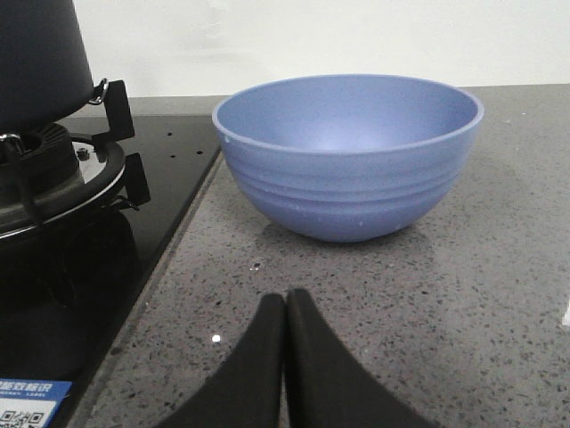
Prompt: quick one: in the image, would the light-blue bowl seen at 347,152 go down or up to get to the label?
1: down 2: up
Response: 1

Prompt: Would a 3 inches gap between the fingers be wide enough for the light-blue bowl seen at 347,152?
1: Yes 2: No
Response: 2

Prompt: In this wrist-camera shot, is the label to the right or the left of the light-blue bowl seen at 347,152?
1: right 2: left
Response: 2

